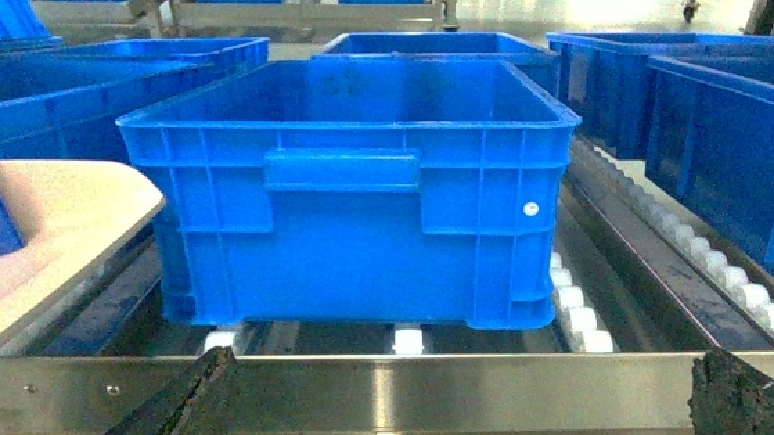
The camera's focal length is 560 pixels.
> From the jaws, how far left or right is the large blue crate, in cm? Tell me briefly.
5.4cm left, more or less.
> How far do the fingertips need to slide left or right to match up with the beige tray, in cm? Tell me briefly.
That's 24.4cm left.
